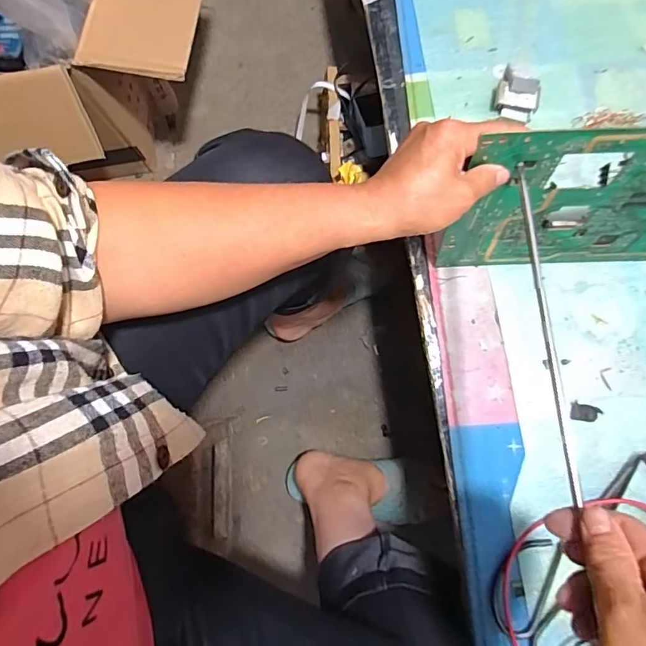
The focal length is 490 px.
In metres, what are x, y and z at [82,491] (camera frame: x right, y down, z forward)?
(-0.108, 0.073, 0.241)

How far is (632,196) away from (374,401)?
49.8cm

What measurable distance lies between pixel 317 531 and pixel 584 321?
38.9 centimetres

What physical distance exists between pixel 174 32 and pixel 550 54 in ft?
1.54

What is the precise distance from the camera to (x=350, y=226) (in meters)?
0.32

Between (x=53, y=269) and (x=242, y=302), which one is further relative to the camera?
(x=242, y=302)

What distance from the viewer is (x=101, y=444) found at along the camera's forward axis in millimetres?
249

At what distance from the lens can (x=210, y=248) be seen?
1.038 ft

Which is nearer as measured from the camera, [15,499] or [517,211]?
[15,499]

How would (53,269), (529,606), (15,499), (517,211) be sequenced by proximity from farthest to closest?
(529,606) > (517,211) > (53,269) > (15,499)

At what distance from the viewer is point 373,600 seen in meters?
0.51

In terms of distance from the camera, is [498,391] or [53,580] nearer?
[53,580]

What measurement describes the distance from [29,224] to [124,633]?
0.20 meters

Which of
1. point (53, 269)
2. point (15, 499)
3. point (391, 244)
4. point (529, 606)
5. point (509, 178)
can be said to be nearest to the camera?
point (15, 499)

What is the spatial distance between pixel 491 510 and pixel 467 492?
0.087 ft

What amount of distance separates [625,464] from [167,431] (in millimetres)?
427

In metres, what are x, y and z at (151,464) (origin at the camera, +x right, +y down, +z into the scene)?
(-0.091, 0.071, 0.278)

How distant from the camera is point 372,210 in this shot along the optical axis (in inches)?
12.69

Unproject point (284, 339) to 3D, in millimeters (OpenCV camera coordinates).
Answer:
(-59, 17, 779)

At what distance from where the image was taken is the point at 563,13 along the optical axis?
0.55 m

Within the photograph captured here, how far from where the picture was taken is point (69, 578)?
9.31 inches

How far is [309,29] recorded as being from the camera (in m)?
0.88

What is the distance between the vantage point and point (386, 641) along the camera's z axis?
0.45m
